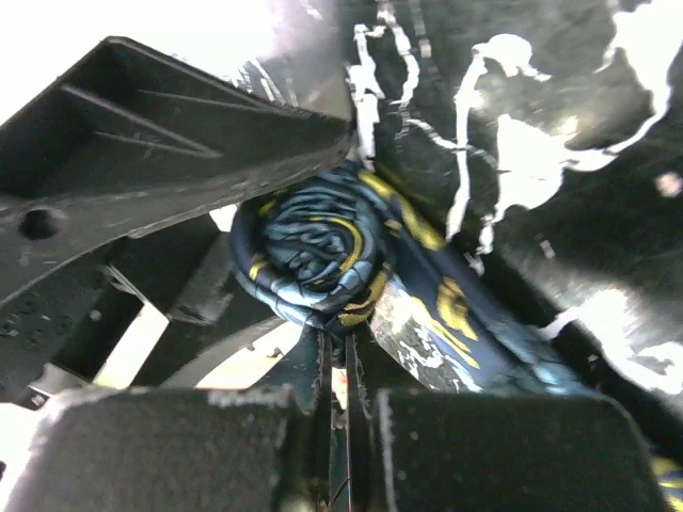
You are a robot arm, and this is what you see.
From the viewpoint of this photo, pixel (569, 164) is 6.4 centimetres away.
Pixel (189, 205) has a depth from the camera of 10.9 centimetres.
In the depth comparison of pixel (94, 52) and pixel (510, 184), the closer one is pixel (510, 184).
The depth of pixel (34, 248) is 9.8 centimetres.
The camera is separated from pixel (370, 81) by 9.8 centimetres.
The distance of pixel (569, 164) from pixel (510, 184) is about 1.5 centimetres.
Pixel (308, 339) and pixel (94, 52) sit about 10.3 centimetres from each other.
